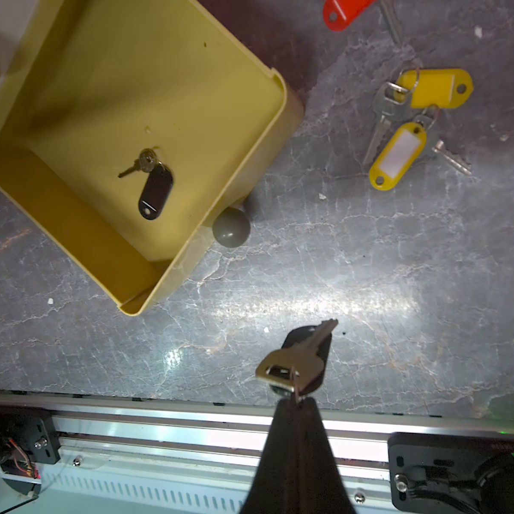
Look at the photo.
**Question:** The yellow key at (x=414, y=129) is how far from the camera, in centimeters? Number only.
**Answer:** 20.2

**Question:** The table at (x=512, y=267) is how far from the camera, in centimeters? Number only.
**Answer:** 21.1

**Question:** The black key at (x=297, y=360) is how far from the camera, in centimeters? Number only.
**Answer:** 10.5

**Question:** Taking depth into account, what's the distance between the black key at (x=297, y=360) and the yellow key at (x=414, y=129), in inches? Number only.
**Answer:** 6.8

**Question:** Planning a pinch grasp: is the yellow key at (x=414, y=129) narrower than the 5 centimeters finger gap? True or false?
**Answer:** true

